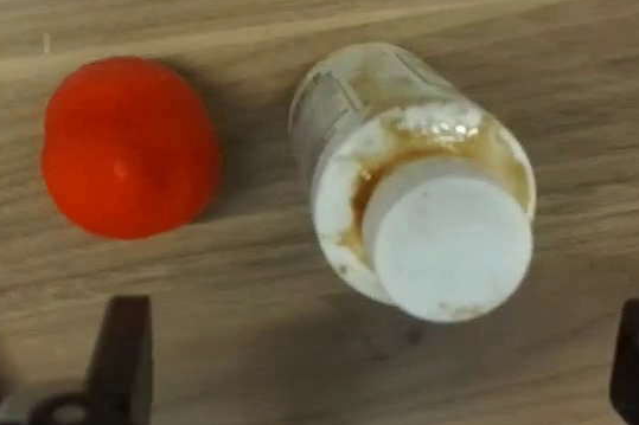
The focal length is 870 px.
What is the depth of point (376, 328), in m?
0.258
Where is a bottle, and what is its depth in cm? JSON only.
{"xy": [410, 158], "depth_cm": 15.4}
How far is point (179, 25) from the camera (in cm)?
22.8
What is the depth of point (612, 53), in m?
0.229
